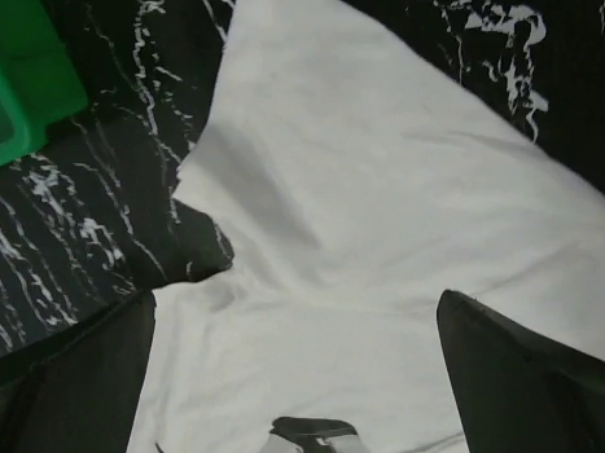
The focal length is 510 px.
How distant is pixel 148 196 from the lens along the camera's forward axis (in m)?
0.346

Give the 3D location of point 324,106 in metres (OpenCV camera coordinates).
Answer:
(0.011, -0.060, 0.255)

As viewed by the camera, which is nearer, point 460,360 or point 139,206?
point 460,360

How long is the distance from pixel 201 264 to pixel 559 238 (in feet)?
0.737

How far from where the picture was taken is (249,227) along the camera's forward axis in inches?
11.99

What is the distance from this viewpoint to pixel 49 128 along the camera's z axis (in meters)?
0.360

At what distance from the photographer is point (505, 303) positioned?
260 mm

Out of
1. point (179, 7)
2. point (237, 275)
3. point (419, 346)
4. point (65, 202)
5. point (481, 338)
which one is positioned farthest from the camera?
point (65, 202)

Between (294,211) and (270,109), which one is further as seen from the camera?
(294,211)

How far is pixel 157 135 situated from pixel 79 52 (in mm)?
70

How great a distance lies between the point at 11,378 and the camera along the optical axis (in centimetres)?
8.2

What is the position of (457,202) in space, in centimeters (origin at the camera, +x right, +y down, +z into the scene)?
(7.5, -1.2, 24.6)

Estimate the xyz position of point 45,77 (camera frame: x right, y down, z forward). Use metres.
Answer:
(-0.151, -0.088, 0.297)

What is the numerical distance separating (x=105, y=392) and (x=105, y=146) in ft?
0.871

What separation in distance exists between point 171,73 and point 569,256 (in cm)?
23.1

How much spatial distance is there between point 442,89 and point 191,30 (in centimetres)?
13.8

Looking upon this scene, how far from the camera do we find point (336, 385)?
0.347 m

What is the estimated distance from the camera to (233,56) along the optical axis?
0.266 meters

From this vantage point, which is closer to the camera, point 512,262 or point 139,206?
point 512,262

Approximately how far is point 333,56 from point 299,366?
0.700 feet

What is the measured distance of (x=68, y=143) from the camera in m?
0.358

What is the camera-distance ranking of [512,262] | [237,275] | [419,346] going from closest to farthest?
[512,262] < [419,346] < [237,275]

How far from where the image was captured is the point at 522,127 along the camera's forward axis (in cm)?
22.1
